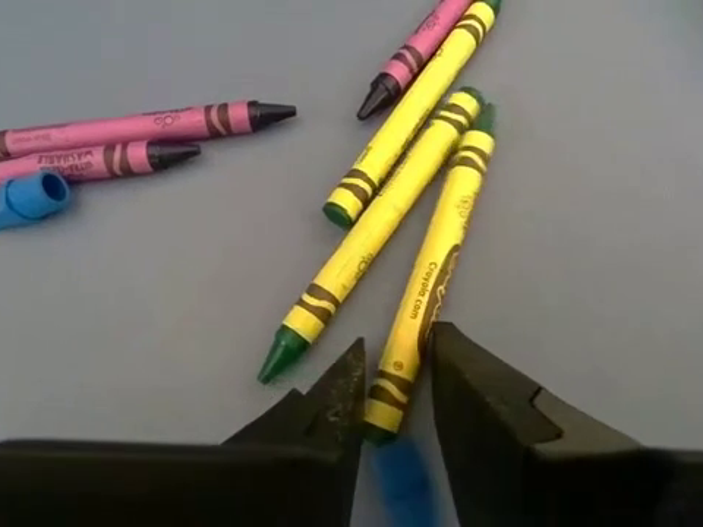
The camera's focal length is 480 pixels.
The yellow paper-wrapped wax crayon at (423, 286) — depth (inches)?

Its depth is about 4.1 inches.

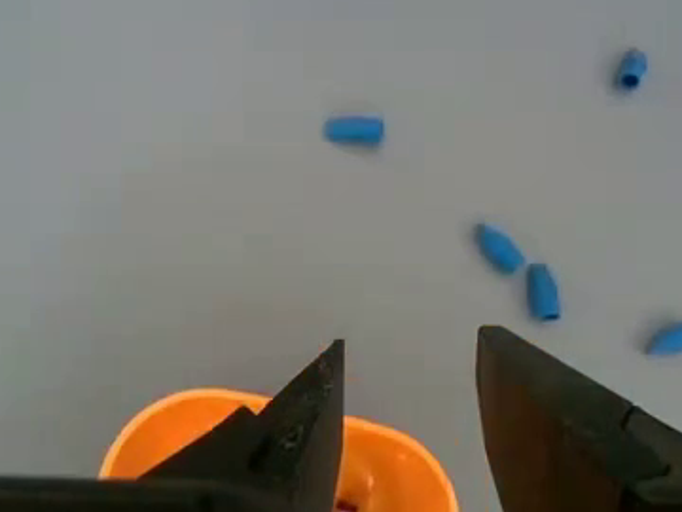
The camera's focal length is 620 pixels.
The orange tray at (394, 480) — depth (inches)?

Its depth is about 8.5 inches.

